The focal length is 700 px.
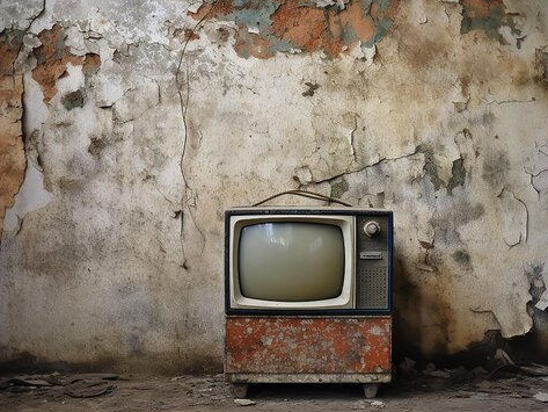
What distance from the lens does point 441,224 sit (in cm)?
313

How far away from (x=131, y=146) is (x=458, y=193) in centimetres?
149

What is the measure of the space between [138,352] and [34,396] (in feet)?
1.58

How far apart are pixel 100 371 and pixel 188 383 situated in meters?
0.43

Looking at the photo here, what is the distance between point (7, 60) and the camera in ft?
10.3

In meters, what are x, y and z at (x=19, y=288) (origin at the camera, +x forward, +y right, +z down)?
(3.13, -1.14, 0.37)

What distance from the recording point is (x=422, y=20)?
314cm

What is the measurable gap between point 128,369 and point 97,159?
95 cm

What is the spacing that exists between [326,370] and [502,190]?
1.17 meters

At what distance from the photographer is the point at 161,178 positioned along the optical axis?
3.13 meters

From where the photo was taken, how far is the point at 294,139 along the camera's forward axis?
3131 mm

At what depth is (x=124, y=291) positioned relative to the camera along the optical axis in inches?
123

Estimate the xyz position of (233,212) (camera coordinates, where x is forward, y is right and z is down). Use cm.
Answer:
(264, -15, 3)

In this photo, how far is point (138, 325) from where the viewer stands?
10.2 feet

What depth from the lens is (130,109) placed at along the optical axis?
3.13 m

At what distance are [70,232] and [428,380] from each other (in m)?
1.71

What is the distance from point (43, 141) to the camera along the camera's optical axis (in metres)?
3.14

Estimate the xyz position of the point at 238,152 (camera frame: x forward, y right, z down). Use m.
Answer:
(3.13, -0.16, -0.24)
